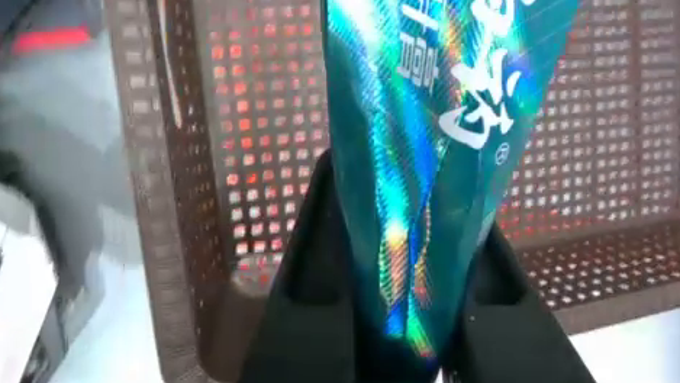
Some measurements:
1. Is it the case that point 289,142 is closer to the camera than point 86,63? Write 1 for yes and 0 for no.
1
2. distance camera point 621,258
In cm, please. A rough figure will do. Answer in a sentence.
Its depth is about 32 cm.
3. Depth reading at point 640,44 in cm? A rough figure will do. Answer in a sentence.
The depth is 35 cm.
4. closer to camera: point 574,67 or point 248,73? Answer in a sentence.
I'd say point 248,73.
